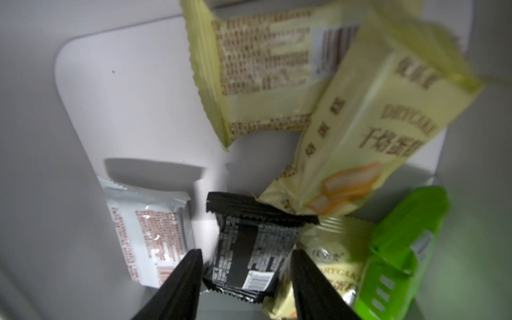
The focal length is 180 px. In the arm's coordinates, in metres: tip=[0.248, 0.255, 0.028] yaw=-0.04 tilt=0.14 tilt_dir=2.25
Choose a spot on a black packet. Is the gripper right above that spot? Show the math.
Black packet: pixel (255, 236)
Spot straight below the gripper: (249, 258)
Error right in the picture ≈ 0.003 m
Error up in the picture ≈ 0.016 m
Picture right, in the arm's axes = (cos(yaw), sin(yaw)) = (cos(-0.04), sin(-0.04)) = (0.999, -0.040)
Picture up, in the arm's axes = (-sin(yaw), cos(yaw)) = (0.040, 0.999)
Move = error right × picture right + error up × picture up = 0.003 × (0.999, -0.040) + 0.016 × (0.040, 0.999) = (0.004, 0.016) m
New position = tip + move = (0.248, 0.255) + (0.004, 0.016) = (0.252, 0.271) m
Length of the move = √(0.004² + 0.016²) = 0.016 m
Lined up (within 0.02 m)? 0.016 < 0.02, so yes
